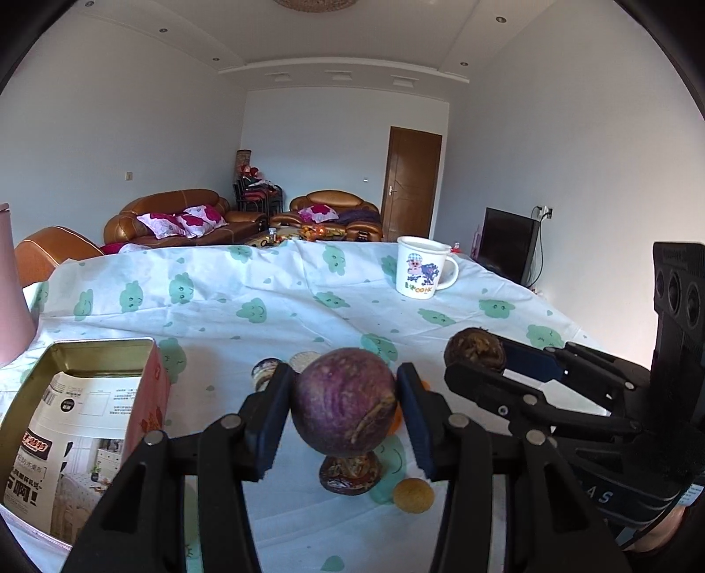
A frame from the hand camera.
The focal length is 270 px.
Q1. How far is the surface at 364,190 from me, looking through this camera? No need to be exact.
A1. The surface at 364,190 is at a depth of 14 feet.

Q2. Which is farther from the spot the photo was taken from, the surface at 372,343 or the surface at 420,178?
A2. Seen from the camera, of the surface at 372,343 and the surface at 420,178 the further one is the surface at 420,178.

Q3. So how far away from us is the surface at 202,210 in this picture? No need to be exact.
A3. The z-distance from the camera to the surface at 202,210 is 9 feet.

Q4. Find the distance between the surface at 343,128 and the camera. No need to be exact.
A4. The camera's distance to the surface at 343,128 comes out to 13 feet.

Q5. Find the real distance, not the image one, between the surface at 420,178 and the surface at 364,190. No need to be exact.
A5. The distance separating the surface at 420,178 and the surface at 364,190 is roughly 3 feet.

